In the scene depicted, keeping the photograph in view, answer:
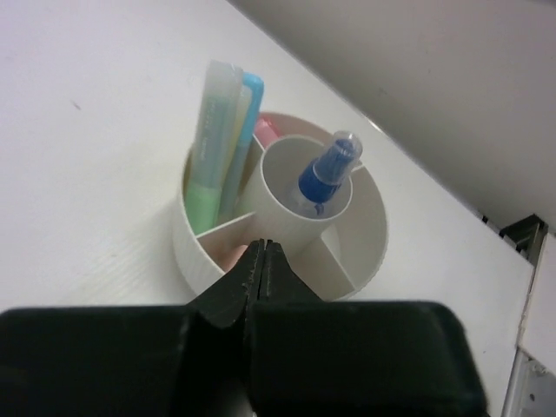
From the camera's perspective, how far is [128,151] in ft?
1.01

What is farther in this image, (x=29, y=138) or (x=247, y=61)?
(x=247, y=61)

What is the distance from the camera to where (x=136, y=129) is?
1.056 feet

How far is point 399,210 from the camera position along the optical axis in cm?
39.4

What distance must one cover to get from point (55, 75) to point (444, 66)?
436 millimetres

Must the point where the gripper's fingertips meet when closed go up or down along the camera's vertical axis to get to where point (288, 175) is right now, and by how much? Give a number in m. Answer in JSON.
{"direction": "up", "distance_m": 0.041}

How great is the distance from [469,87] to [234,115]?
0.35 metres

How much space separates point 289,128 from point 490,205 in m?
0.38

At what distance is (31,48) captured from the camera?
32.6cm

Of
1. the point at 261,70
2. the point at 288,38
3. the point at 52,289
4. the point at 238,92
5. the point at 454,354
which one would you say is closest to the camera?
the point at 454,354

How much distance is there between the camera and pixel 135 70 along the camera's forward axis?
0.36 metres

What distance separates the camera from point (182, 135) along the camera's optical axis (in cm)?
33.8

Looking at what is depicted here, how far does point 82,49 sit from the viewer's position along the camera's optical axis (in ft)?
1.14

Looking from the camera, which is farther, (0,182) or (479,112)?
(479,112)

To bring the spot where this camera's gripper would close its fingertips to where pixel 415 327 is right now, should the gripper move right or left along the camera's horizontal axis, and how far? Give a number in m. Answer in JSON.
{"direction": "right", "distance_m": 0.020}

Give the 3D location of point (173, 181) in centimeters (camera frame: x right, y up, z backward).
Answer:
(-9.8, 2.5, -30.9)

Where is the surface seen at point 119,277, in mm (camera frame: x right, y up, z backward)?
(-122, -52, -254)

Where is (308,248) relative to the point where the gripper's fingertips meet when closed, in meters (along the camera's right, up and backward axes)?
(0.025, -0.008, -0.081)

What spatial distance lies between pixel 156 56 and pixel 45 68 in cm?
10.9

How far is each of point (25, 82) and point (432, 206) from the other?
0.45 metres

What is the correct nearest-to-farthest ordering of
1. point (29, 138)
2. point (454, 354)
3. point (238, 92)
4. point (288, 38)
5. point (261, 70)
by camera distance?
1. point (454, 354)
2. point (238, 92)
3. point (29, 138)
4. point (261, 70)
5. point (288, 38)

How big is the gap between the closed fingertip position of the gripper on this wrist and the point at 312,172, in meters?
0.06

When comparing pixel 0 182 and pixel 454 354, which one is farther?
pixel 0 182

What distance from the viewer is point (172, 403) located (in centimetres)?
3.3

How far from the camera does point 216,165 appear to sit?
20.0 cm

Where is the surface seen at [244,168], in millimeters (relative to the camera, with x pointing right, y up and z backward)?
(-26, 28, -240)

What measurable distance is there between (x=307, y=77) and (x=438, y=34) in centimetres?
16.6
